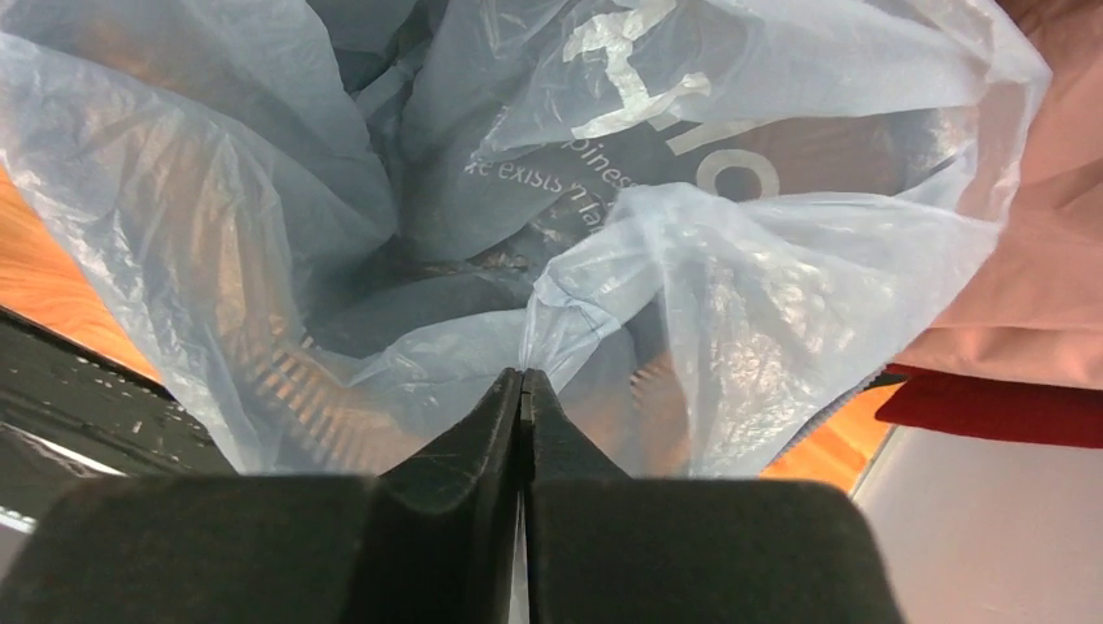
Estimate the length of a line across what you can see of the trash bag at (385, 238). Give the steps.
Actual size ≈ 26.1 cm
Opposite edges: (56, 238), (996, 238)
Size in pixels = 996 - 56 = 940 px
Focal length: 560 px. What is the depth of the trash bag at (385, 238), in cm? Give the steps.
Distance = focal length * actual size / size in pixels = 560 * 26.1 / 940 = 15.5 cm
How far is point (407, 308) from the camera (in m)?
0.30
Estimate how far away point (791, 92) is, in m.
0.18
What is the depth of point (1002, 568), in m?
0.51
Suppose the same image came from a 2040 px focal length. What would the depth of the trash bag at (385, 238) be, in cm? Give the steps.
Distance = focal length * actual size / size in pixels = 2040 * 26.1 / 940 = 56.6 cm
